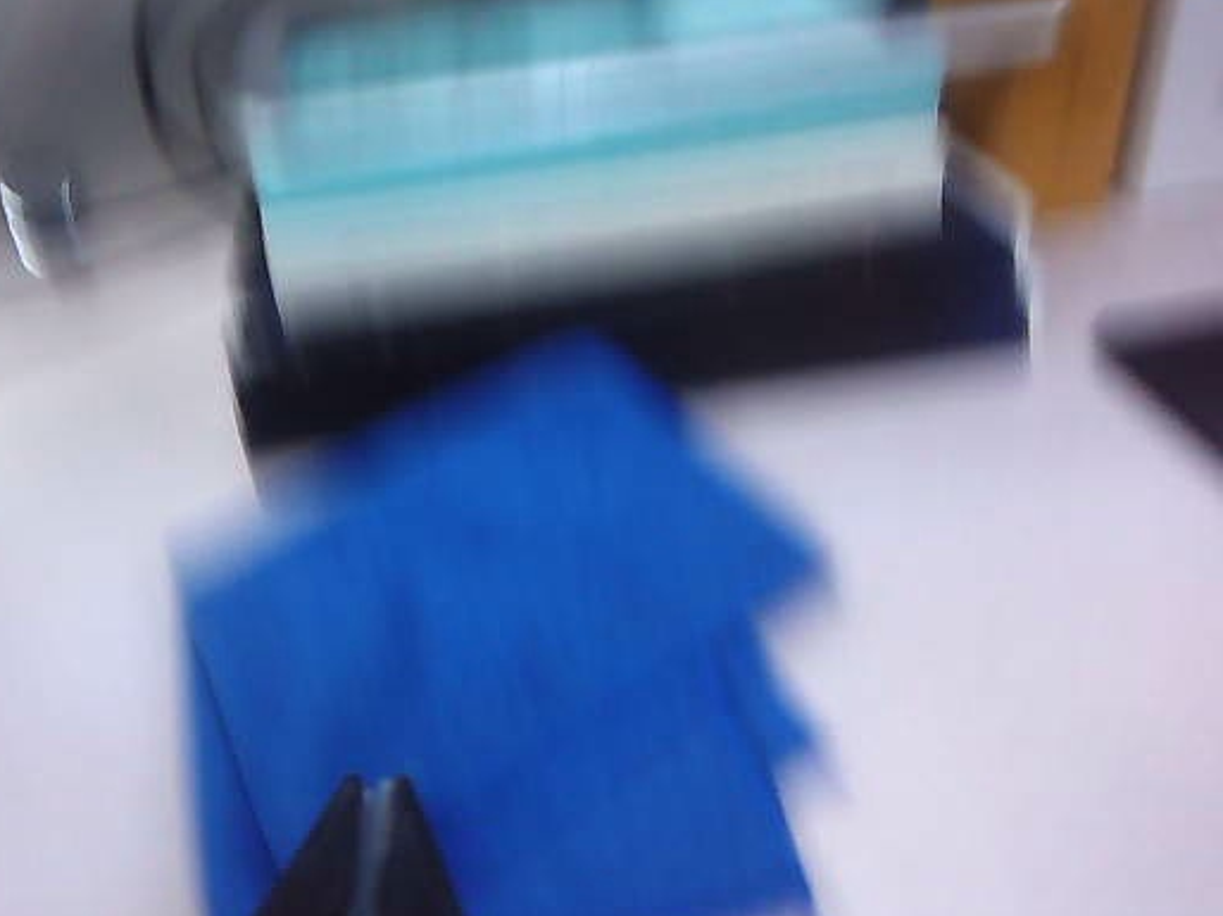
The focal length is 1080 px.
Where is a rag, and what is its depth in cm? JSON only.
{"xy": [500, 634], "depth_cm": 31.5}
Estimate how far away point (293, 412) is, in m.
0.40
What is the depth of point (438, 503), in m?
0.36
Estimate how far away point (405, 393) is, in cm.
39.8
